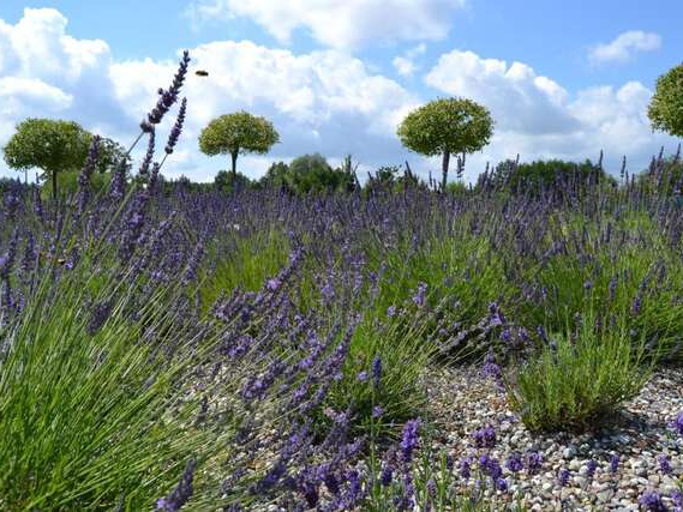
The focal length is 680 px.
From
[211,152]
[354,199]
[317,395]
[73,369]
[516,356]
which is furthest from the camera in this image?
[211,152]

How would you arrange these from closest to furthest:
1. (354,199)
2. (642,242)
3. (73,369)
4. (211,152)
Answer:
(73,369) → (642,242) → (354,199) → (211,152)

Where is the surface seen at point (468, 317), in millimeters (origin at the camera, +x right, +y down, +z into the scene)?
(745, 359, 4023)

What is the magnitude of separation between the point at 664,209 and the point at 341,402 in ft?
11.4

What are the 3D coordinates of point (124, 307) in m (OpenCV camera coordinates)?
(-0.74, 0.18, 2.32)

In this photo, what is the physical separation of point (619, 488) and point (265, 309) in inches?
57.8

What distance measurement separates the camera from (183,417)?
1.99 metres

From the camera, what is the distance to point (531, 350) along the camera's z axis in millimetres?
3221

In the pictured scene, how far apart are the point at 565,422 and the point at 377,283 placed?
3.63ft

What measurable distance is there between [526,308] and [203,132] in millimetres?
19289

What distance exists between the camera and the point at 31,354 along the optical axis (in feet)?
5.60

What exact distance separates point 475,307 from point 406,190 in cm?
152

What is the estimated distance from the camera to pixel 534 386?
291 centimetres

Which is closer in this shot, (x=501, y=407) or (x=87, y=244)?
(x=87, y=244)

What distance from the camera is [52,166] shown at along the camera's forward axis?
19.8 meters

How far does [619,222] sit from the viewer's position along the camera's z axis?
4.99m

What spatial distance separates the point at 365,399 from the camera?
290 centimetres

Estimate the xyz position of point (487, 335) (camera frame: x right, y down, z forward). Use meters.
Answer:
(0.87, 0.47, 4.07)

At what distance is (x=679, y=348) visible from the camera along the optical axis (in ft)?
12.3

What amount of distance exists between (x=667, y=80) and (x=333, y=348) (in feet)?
40.2

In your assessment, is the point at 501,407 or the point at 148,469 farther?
the point at 501,407

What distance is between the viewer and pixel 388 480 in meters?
1.83

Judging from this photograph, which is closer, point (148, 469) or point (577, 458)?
point (148, 469)
